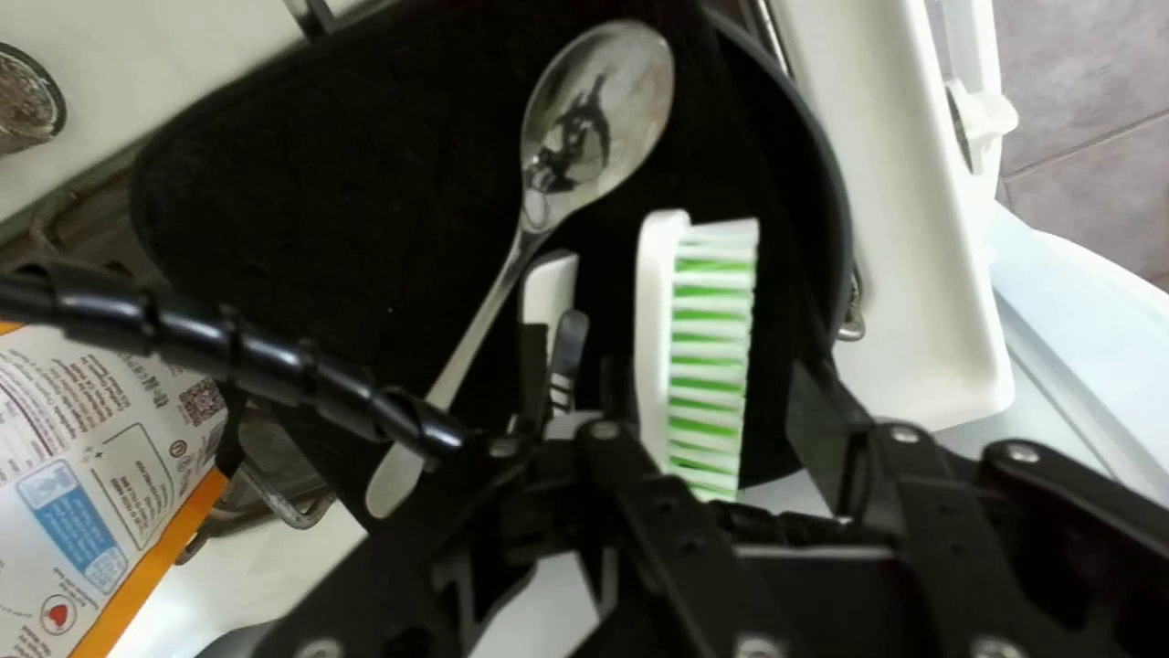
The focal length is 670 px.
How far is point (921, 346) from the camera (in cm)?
31.5
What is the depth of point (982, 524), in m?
0.093
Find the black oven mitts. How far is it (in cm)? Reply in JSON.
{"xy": [300, 209], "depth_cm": 18.9}
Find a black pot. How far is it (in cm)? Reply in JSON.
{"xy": [826, 184], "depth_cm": 17.5}
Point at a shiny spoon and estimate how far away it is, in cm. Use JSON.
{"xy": [599, 110], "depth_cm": 17.3}
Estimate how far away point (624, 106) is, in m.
0.172
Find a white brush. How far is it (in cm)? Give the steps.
Pixel: (652, 339)
Opposite edges: (635, 350), (746, 359)
Apparent size = √((746 - 635)² + (359 - 350)²) = 111 px
Actual size ≈ 2.7 cm
Depth = focal length · actual size / apparent size = 670 · 2.7 / 111 = 16.3 cm
